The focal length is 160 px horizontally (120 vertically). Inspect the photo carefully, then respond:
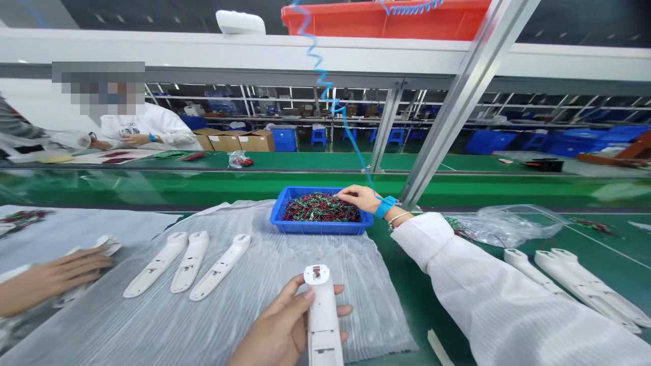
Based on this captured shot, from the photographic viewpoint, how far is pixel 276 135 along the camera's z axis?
3293 mm

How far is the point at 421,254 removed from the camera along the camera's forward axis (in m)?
0.25

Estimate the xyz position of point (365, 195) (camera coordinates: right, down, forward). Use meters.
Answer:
(0.085, 0.038, 0.338)

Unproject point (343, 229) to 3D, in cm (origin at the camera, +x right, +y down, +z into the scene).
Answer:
(4.5, 16.1, 40.2)

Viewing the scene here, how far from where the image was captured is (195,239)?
0.37 meters

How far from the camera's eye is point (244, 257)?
0.35 meters

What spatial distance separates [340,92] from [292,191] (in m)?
4.36

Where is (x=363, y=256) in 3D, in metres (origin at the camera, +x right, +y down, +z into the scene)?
(0.084, 0.220, 0.350)

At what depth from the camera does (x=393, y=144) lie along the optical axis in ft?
17.23

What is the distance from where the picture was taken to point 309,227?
1.288 ft

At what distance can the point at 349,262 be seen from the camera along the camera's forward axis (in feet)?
1.11

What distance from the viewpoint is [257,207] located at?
0.49 metres

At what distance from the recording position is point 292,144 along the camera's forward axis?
3504 mm
